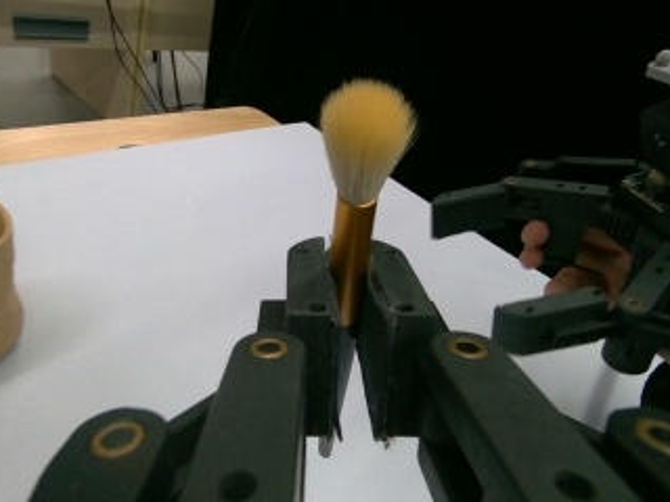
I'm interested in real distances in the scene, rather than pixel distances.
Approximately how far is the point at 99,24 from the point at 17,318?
4.794 feet

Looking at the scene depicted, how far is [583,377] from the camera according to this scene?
39.0 centimetres

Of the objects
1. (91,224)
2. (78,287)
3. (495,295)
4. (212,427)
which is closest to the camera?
(212,427)

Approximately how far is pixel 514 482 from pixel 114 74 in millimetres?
1853

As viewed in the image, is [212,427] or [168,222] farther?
[168,222]

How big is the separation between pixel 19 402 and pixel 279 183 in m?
0.322

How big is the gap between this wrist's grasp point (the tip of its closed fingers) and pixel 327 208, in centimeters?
36.5

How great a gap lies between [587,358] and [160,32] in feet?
5.332

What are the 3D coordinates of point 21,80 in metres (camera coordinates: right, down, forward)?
(-1.268, -0.693, 1.714)

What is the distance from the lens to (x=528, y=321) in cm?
17.3

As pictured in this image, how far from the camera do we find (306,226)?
431 millimetres

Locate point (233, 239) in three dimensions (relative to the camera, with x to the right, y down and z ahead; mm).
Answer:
(-86, -10, 377)

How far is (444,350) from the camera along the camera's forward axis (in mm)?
73

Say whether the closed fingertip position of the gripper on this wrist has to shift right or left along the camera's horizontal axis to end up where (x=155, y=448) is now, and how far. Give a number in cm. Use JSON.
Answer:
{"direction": "left", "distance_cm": 2.2}

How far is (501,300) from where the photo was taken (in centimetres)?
44.4

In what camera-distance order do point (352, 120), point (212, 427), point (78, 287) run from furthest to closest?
1. point (78, 287)
2. point (352, 120)
3. point (212, 427)

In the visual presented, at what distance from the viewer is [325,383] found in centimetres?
8.2

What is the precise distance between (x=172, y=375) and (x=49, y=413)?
6.5 cm

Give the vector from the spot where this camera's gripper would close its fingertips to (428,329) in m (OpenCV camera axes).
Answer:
(0.016, 0.007, -0.033)

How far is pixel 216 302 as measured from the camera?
0.314 meters

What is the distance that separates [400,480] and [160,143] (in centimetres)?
38.2

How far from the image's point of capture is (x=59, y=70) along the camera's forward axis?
1.786 meters

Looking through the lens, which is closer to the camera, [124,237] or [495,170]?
[124,237]

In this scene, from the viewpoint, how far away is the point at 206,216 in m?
0.388

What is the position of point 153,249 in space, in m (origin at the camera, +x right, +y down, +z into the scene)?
(-0.138, -0.001, 0.333)

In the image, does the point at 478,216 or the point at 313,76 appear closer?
the point at 478,216

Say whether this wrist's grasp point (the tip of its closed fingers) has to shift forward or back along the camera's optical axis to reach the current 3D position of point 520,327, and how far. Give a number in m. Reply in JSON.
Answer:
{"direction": "forward", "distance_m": 0.062}
